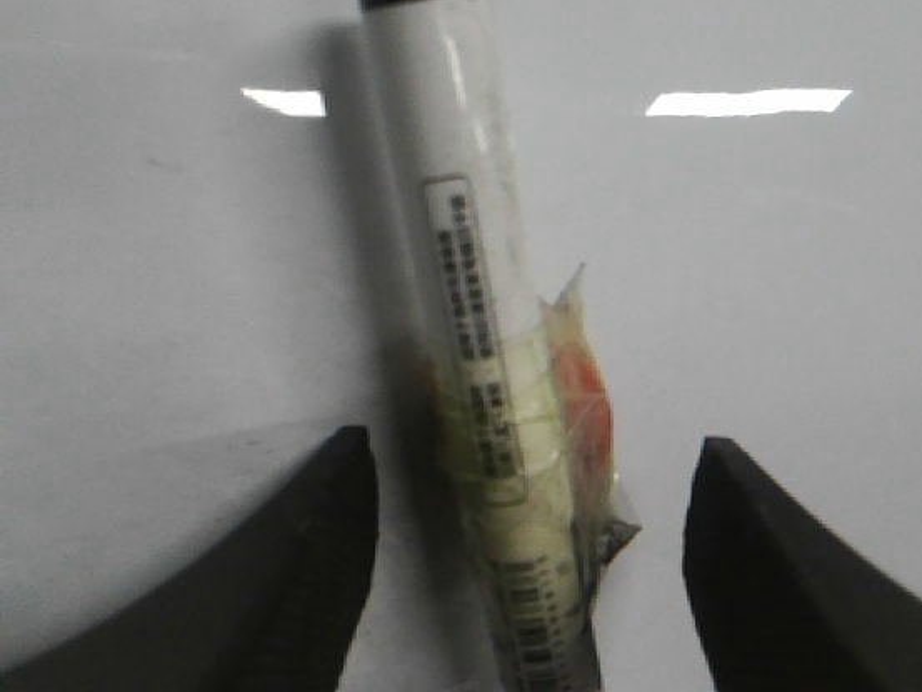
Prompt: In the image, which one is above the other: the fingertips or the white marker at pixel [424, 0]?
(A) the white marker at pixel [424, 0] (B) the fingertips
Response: A

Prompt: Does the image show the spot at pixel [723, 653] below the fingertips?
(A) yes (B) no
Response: A

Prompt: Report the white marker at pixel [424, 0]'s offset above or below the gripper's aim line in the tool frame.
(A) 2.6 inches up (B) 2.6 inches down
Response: A

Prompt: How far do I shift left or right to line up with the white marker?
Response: 0.5 inches left

